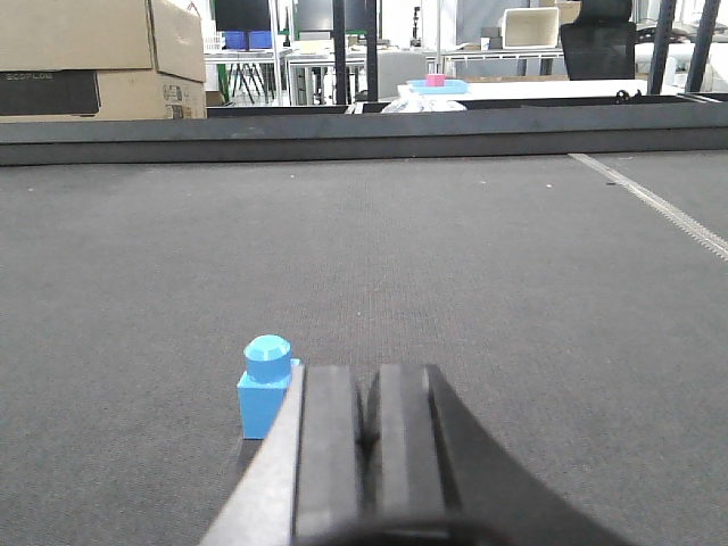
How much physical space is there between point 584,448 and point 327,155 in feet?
2.556

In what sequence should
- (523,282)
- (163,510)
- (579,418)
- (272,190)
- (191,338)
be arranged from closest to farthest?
1. (163,510)
2. (579,418)
3. (191,338)
4. (523,282)
5. (272,190)

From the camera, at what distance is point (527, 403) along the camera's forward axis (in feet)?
1.187

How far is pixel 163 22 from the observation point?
102.8cm

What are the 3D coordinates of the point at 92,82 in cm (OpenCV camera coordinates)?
(-47.5, -30.7, 101.5)

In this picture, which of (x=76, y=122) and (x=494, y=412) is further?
(x=76, y=122)

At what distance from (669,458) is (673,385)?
0.076 metres

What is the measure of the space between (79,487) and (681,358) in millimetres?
393

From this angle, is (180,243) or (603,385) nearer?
(603,385)

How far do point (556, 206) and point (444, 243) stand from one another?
20.0 cm

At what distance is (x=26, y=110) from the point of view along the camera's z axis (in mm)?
1037

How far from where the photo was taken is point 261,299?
0.511m

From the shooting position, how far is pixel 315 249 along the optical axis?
622 millimetres

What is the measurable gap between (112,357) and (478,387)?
0.270 m

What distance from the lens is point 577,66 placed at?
9.214 feet

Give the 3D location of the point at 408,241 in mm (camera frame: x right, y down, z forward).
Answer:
(53, -15, 633)

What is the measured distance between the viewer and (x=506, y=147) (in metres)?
1.002

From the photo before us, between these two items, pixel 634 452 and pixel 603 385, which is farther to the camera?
pixel 603 385

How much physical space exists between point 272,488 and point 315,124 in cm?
95.7

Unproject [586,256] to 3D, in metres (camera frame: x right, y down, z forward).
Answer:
(0.229, 0.001, 0.578)

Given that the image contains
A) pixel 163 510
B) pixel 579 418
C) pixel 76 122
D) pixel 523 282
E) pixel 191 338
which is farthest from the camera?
pixel 76 122

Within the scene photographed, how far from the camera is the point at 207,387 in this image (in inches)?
15.33

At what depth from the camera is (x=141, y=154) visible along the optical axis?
1035mm
